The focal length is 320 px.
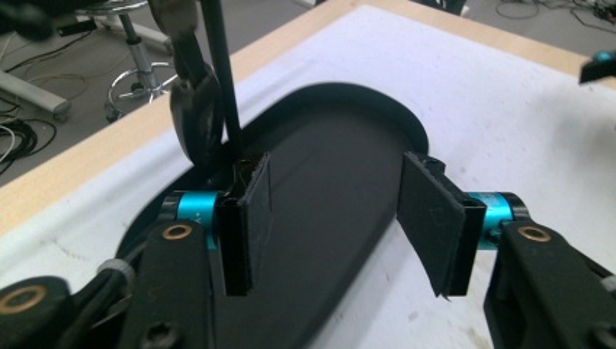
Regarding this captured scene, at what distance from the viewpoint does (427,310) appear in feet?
0.728

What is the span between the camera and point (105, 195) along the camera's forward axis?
10.62 inches

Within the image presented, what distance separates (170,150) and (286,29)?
0.293 m

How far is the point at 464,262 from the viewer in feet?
0.264

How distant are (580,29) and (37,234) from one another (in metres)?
2.663

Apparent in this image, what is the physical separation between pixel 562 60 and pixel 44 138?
60.85 inches

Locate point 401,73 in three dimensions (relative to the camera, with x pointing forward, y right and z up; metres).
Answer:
(0.405, 0.120, 0.130)

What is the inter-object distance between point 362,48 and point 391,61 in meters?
0.047

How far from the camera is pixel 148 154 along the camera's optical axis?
11.85 inches

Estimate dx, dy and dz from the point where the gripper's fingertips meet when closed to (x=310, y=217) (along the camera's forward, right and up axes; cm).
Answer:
(15.1, -0.8, -2.8)

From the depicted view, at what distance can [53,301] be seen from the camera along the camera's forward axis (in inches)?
2.09

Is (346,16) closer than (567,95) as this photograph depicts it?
No

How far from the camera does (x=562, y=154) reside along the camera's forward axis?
1.074 feet

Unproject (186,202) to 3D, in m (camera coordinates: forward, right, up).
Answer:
(0.084, -0.032, -0.007)

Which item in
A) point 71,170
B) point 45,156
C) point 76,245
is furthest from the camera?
point 45,156

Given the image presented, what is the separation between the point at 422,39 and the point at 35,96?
58.11 inches

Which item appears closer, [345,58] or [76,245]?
[76,245]

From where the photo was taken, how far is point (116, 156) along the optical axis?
12.39 inches

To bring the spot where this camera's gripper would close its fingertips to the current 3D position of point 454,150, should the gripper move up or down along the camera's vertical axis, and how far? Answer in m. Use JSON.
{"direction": "up", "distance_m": 0.032}

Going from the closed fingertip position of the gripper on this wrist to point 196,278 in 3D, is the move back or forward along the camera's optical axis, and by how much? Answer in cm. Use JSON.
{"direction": "back", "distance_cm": 5.5}

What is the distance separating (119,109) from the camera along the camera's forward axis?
50.18 inches

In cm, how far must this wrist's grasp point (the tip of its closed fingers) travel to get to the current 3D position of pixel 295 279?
13.7

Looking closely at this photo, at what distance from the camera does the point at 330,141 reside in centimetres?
32.0

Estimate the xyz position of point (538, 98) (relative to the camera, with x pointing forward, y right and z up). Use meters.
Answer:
(0.387, 0.285, 0.095)

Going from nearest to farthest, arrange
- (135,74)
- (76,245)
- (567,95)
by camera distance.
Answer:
1. (76,245)
2. (567,95)
3. (135,74)

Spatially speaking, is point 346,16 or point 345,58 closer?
point 345,58

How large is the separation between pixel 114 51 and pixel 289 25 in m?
1.452
